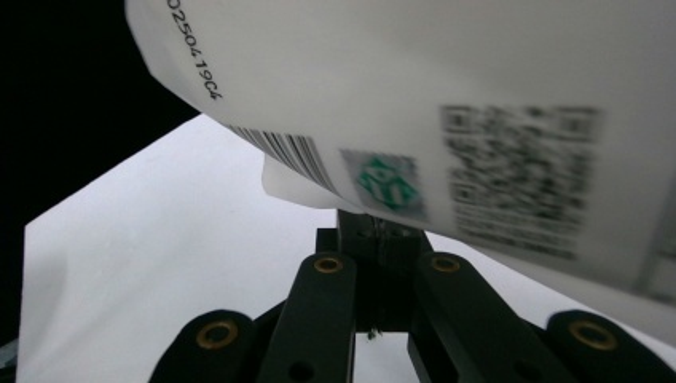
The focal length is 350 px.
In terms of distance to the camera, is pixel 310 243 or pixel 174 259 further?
pixel 174 259

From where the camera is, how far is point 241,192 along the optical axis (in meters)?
0.260

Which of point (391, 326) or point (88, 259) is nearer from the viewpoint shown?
point (391, 326)

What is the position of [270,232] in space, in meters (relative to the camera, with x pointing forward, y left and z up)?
(0.221, 0.043, -0.026)

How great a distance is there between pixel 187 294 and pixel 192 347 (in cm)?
17.0

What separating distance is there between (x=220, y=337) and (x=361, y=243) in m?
0.039

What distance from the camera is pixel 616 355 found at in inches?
2.14

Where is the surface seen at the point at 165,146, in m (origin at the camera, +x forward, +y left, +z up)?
(0.361, 0.180, 0.047)

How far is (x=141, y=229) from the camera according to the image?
10.68 inches

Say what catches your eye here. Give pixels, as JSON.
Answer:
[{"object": "packet", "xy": [447, 96]}]

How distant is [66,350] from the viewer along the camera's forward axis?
8.24 inches

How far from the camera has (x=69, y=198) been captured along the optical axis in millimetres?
352

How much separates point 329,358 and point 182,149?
335mm

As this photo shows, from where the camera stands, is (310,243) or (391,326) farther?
(310,243)

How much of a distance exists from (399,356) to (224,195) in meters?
0.178

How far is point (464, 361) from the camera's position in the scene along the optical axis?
5.3cm

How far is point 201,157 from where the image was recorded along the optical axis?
31.8cm

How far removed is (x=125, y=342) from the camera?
0.651 ft
